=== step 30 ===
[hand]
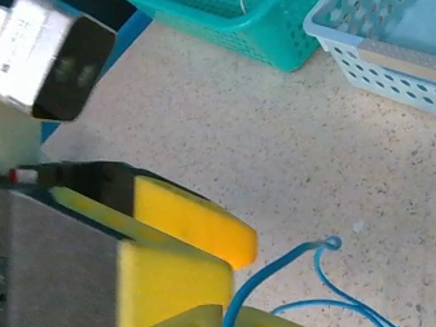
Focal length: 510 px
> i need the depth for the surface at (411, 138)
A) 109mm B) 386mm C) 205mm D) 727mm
B)
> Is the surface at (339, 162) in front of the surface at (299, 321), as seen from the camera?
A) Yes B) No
B)
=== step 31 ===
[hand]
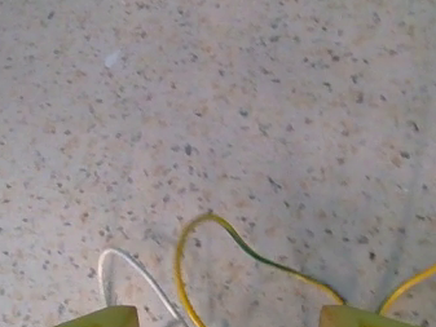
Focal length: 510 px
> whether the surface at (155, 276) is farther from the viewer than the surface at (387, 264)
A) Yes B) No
A)
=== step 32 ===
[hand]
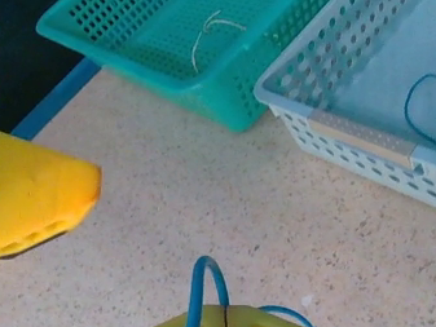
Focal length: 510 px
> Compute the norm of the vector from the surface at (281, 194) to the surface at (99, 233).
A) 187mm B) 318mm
A)
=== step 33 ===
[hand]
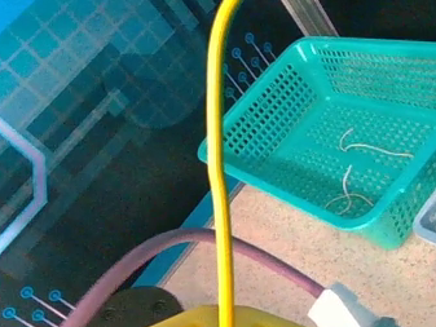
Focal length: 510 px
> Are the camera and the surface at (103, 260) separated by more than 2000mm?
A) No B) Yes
A)
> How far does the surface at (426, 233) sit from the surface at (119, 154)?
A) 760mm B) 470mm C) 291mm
B)
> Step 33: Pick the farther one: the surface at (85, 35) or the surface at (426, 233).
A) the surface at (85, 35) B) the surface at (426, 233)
A)
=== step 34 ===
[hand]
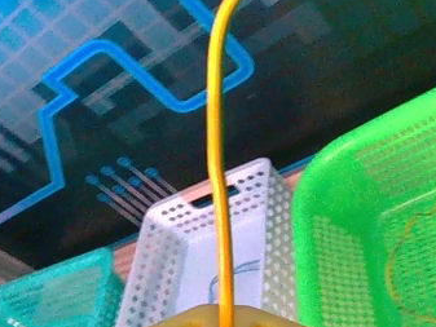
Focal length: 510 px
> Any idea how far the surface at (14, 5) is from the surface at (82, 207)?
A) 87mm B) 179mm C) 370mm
C)
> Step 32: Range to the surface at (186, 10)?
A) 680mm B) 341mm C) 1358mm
A)
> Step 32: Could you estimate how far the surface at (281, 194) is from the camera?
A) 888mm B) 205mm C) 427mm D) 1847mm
C)
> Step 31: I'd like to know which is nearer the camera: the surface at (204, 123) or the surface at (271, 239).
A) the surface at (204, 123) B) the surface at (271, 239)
B)
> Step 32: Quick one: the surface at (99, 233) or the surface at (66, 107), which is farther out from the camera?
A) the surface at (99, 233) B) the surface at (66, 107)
B)
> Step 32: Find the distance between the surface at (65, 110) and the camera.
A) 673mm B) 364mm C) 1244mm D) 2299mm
A)
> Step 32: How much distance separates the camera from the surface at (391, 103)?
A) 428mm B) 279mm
A)
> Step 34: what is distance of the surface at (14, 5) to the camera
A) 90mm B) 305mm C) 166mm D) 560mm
D)
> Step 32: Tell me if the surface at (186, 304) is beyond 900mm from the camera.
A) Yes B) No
B)
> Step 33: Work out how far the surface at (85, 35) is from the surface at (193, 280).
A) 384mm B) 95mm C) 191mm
A)
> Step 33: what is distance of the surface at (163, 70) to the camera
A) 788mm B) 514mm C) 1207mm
A)
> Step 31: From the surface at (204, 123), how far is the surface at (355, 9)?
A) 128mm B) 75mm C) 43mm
B)
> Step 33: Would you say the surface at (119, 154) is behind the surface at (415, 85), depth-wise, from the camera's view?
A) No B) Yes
B)
